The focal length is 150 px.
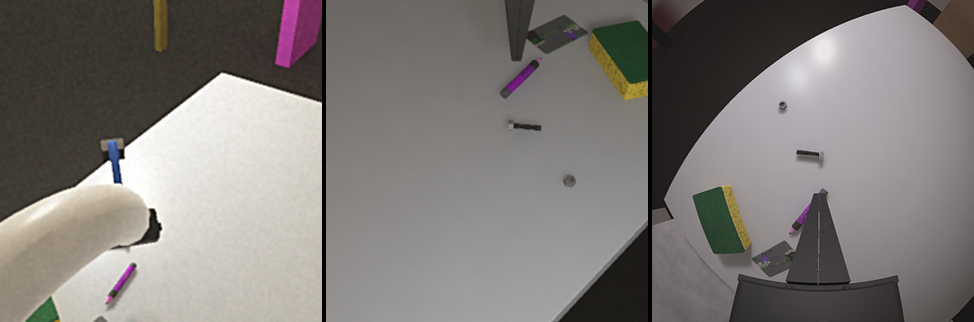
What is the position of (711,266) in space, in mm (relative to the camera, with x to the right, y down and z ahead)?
(-230, 242, 218)

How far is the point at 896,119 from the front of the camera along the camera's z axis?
0.759 ft

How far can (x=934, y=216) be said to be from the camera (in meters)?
0.218

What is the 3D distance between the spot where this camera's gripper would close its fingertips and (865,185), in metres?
0.102

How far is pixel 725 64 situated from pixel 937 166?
157.2 centimetres

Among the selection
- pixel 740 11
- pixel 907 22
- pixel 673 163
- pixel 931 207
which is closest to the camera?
pixel 931 207

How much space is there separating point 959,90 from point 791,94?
467mm

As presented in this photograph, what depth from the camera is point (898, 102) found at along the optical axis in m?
0.233

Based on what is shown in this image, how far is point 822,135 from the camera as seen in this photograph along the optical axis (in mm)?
232

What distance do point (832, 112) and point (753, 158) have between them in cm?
15.1

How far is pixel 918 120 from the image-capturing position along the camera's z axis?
0.231 m

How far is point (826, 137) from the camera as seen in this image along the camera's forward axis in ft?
0.759

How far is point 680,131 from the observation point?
0.951 meters

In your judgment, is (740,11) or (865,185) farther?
(740,11)

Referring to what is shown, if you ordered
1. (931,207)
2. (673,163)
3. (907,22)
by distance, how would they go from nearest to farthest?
1. (931,207)
2. (907,22)
3. (673,163)

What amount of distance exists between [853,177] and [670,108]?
1843 millimetres

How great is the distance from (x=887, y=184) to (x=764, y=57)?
1.288 metres

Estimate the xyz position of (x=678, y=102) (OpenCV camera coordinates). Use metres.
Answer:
(-1.367, -0.594, 0.974)

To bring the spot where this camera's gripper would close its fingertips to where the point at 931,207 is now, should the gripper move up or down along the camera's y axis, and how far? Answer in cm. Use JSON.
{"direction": "down", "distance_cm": 5.8}

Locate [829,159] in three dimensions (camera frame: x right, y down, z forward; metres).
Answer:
(0.025, -0.002, 0.229)

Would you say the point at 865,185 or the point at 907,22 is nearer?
the point at 865,185

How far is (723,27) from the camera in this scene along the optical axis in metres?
1.033

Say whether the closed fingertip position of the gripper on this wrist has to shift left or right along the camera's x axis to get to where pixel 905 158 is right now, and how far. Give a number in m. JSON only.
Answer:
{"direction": "right", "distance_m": 0.157}

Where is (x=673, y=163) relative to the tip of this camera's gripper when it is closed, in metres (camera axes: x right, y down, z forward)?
(-1.300, -0.013, 0.775)

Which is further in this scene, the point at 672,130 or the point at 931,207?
the point at 672,130

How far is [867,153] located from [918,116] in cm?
14.3

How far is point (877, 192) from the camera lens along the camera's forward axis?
0.224 metres
